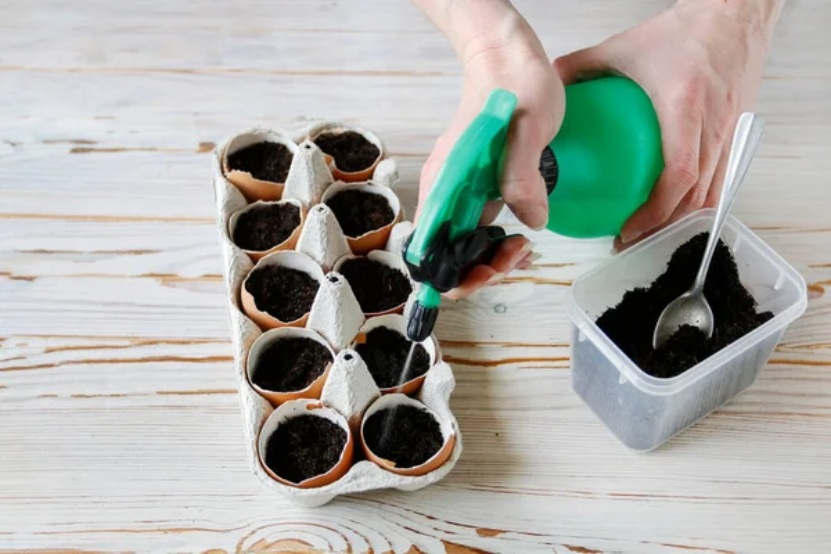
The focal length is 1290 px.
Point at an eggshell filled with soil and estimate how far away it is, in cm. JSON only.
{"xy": [305, 445], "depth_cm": 59.1}
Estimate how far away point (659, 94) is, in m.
0.616
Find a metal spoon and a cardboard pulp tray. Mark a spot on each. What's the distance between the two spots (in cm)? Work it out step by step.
Metal spoon: at (733, 182), depth ~ 58.7 cm
Cardboard pulp tray: at (326, 308), depth ~ 61.6 cm
Difference across the image ~ 19.6 cm
Depth difference = 61.6 - 58.7 = 2.9 cm
Straight-line distance = sqrt(difference across the image**2 + depth difference**2) = sqrt(19.6**2 + 2.9**2) = 19.8 cm
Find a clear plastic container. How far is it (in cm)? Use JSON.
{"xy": [704, 381], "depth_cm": 58.8}
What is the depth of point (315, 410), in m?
0.597
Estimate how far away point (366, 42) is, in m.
0.823
